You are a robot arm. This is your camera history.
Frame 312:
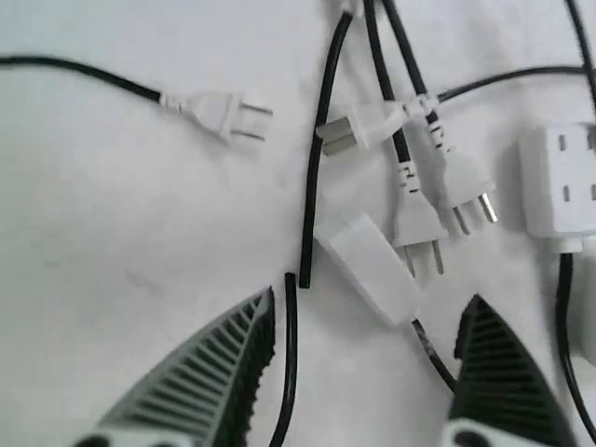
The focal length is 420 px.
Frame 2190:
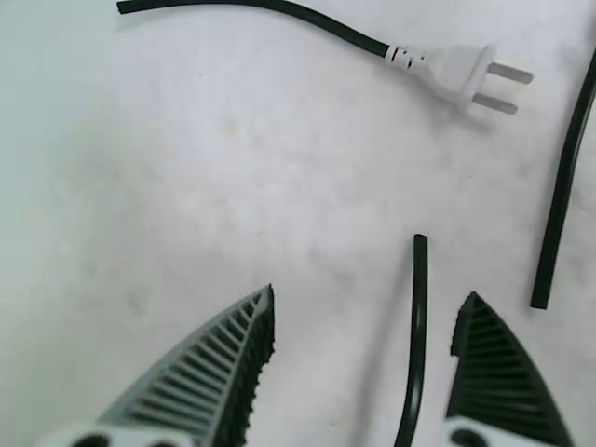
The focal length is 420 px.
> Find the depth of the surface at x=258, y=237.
~6.9 inches.
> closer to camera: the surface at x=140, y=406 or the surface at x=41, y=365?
The surface at x=140, y=406.
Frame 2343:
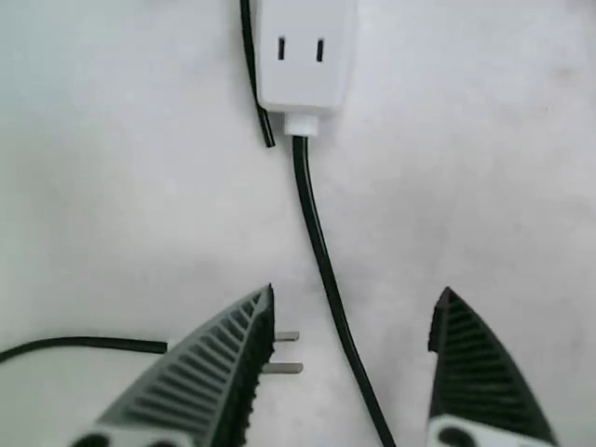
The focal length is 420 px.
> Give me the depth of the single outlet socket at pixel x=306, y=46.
~5.1 inches.
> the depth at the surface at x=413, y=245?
~6.0 inches.
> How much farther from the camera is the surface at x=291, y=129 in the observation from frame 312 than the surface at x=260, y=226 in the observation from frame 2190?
1.1 inches.
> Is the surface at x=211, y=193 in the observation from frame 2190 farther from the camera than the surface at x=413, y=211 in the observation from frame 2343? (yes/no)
Yes.
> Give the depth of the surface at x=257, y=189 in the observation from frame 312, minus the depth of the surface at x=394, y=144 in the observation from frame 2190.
1.3 inches.
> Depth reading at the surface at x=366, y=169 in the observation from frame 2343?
~6.0 inches.
